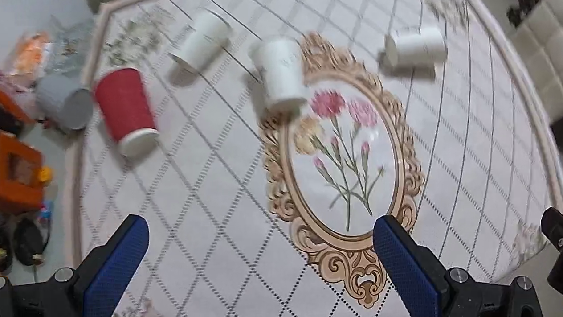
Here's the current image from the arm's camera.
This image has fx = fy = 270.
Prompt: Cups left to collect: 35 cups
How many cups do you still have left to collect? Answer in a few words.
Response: 35 cups

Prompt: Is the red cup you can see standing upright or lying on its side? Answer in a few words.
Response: Lying on its side

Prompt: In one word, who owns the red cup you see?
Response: Unknown

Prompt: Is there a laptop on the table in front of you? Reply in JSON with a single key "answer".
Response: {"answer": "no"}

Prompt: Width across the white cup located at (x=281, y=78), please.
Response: 5.5 centimeters

